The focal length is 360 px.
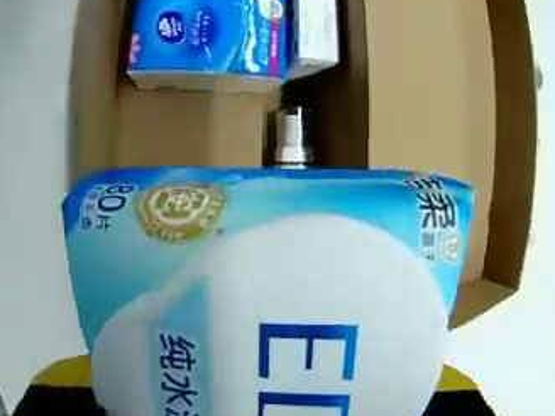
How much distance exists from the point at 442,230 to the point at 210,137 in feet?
0.694

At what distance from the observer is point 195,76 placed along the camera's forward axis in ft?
0.671

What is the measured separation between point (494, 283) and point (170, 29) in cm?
31.7

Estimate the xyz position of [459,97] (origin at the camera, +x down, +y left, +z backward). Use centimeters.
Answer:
(-7.9, -13.5, -22.9)

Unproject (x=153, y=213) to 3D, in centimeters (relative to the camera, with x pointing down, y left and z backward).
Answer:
(0.1, 2.6, -7.1)

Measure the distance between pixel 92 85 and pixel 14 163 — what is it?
0.120 metres

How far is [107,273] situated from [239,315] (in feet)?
0.100

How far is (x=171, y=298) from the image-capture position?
0.210 ft

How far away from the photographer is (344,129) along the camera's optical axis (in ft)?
0.706

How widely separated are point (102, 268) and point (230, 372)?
3.5 cm

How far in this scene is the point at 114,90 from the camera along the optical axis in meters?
0.221

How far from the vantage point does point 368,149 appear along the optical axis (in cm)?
19.5

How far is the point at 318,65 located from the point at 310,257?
0.177 m

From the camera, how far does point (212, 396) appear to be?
62 mm

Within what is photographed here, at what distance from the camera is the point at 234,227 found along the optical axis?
0.217 ft

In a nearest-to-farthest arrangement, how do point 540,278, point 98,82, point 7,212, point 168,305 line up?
1. point 168,305
2. point 98,82
3. point 7,212
4. point 540,278

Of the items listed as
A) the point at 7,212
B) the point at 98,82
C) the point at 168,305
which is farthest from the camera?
the point at 7,212

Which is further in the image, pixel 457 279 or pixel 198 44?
pixel 198 44

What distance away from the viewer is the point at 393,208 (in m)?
0.070

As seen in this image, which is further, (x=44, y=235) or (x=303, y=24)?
(x=44, y=235)

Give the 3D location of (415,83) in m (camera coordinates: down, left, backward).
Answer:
(-0.078, -0.089, -0.205)

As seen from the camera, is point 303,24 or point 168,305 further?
point 303,24

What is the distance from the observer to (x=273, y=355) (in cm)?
6.1
